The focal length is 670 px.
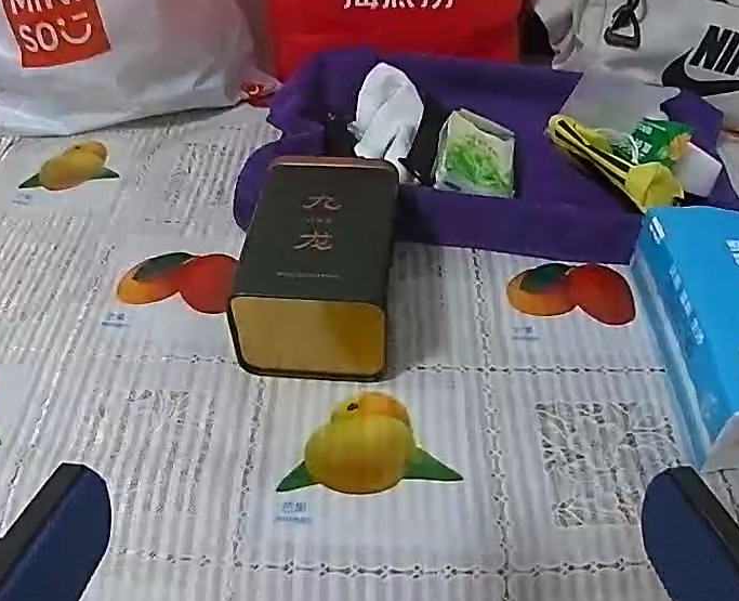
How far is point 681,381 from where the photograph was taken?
33.7 cm

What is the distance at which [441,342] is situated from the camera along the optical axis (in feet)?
1.238

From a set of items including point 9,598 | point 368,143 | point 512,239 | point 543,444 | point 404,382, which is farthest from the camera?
point 368,143

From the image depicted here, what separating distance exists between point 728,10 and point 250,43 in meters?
0.439

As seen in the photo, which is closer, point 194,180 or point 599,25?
point 194,180

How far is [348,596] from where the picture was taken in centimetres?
27.1

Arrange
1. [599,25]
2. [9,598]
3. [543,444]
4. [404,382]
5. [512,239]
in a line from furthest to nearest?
[599,25], [512,239], [404,382], [543,444], [9,598]

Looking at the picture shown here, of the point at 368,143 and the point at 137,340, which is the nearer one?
the point at 137,340

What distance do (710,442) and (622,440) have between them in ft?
0.161

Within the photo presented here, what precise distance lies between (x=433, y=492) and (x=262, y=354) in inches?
4.53

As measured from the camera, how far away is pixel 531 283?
1.346 ft

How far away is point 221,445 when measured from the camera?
1.079 feet

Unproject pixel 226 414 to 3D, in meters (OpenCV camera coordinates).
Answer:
(-0.075, 0.060, 0.343)

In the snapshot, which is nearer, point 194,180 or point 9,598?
point 9,598

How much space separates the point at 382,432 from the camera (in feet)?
1.098

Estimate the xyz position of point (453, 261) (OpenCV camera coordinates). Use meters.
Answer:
(0.054, -0.025, 0.424)

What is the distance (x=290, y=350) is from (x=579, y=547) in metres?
0.176

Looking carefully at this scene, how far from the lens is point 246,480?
31.1cm

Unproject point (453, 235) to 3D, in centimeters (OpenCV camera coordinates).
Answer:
(5.5, -4.2, 42.8)

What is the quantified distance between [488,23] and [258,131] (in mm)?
226

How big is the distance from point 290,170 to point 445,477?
19.7 centimetres

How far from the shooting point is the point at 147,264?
0.421m

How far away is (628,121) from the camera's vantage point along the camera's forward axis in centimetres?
47.2
